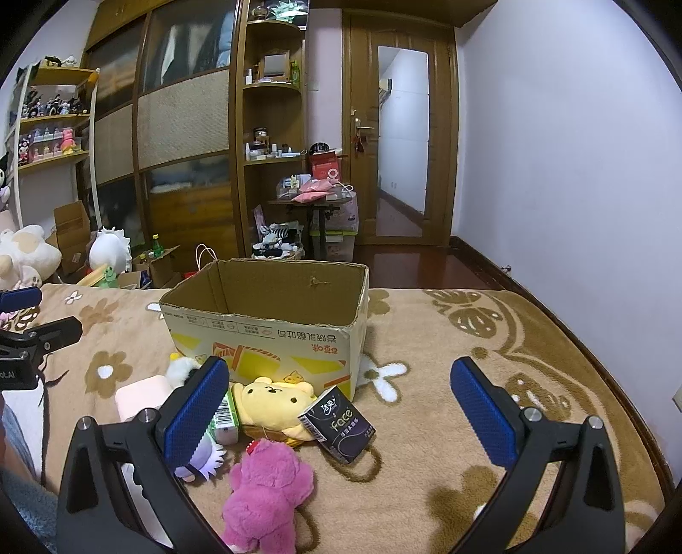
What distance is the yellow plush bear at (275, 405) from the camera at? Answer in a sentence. The distance from the camera to the yellow plush bear at (275, 405) is 229 mm.
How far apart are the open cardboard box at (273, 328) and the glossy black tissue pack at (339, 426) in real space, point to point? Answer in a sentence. The open cardboard box at (273, 328) and the glossy black tissue pack at (339, 426) are 109 mm apart.
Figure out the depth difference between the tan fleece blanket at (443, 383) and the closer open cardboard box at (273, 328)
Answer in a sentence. Along the viewing axis, the tan fleece blanket at (443, 383) lies beyond the open cardboard box at (273, 328) by 47 mm.
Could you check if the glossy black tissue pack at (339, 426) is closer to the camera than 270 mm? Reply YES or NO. YES.
